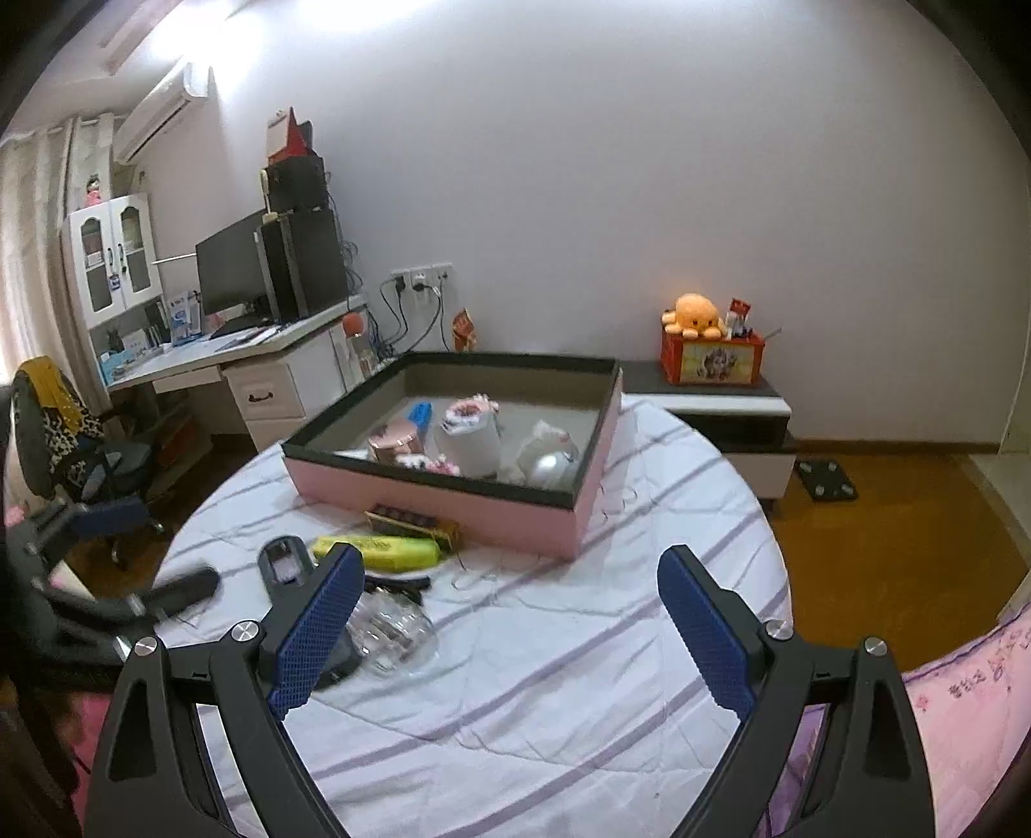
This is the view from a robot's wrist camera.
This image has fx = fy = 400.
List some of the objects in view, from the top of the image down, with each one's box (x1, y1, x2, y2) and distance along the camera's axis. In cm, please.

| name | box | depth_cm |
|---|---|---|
| black computer monitor | [196, 210, 267, 314] | 125.2 |
| orange plush toy | [662, 293, 728, 340] | 105.9 |
| white desk | [108, 296, 365, 393] | 104.6 |
| red box | [660, 331, 765, 386] | 108.8 |
| pink cardboard box | [282, 353, 622, 558] | 43.9 |
| white desk | [158, 398, 791, 838] | 17.4 |
| black bathroom scale | [795, 459, 858, 502] | 120.1 |
| yellow-green tube | [312, 534, 442, 573] | 26.8 |
| dark grey handheld device | [258, 536, 361, 690] | 26.1 |
| clear plastic cup | [347, 590, 435, 674] | 21.9 |

